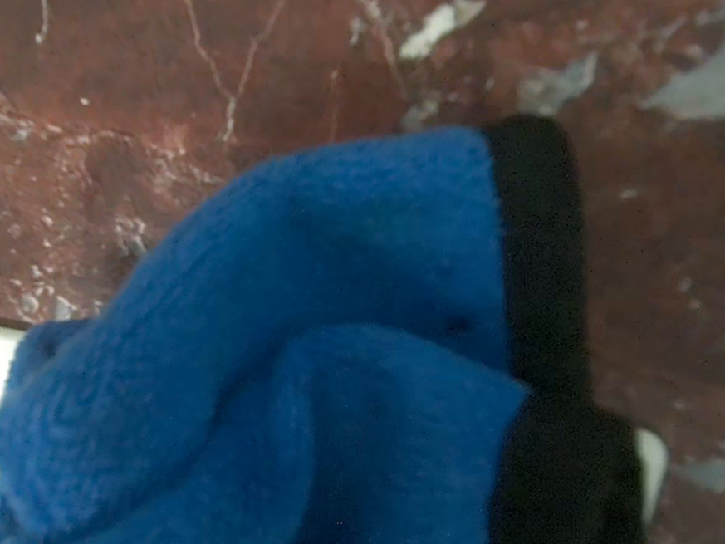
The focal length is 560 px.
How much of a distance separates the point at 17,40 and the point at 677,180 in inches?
4.15

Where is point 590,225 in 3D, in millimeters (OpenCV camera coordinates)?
(30, -6, 88)

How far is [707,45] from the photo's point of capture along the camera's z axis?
0.082 m

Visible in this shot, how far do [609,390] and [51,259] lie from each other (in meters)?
0.099

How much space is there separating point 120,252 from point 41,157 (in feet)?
0.075

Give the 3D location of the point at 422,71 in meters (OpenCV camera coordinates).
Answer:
(0.007, -0.027, 0.086)

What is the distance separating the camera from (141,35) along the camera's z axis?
8.9 cm

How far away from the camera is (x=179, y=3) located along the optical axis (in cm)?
8.7

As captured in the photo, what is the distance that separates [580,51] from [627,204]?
0.066 ft

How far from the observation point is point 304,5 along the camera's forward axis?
0.085m

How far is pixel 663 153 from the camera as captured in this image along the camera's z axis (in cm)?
8.6

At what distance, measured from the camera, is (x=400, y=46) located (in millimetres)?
85

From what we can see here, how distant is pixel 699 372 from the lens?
9.2 cm

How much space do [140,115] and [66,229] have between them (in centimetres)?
2.7

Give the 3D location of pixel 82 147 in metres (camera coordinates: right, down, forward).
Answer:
(-0.051, -0.022, 0.094)

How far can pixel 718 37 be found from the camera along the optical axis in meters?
0.082

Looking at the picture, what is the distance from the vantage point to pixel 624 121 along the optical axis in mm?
85
